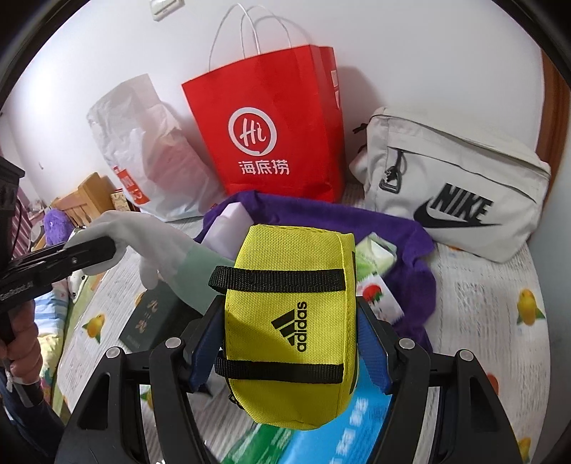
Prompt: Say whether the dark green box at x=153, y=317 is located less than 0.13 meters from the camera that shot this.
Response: No.

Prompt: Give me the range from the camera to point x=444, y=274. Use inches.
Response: 10.0 inches.

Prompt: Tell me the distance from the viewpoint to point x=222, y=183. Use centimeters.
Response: 45.1 centimeters.

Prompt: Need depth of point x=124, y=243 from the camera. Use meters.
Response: 0.145 meters.

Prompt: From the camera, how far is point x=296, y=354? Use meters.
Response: 0.096 meters.

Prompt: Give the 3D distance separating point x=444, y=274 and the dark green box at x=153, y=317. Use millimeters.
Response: 392 millimeters.

